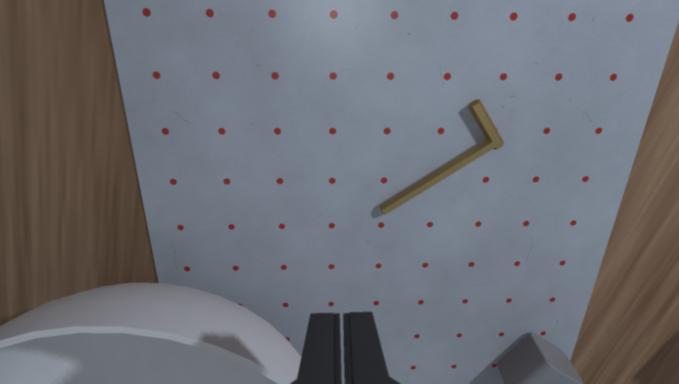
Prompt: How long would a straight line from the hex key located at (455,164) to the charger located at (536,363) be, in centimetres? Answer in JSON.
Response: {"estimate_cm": 12.2}

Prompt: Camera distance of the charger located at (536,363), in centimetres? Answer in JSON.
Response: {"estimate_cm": 24.8}

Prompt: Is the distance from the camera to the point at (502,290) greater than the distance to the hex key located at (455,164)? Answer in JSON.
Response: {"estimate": true}

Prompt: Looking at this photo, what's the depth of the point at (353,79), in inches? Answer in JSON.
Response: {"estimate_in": 7.8}

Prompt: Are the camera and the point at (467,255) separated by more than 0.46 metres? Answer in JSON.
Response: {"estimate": false}

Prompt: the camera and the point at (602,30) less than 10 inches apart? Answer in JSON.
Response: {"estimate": true}

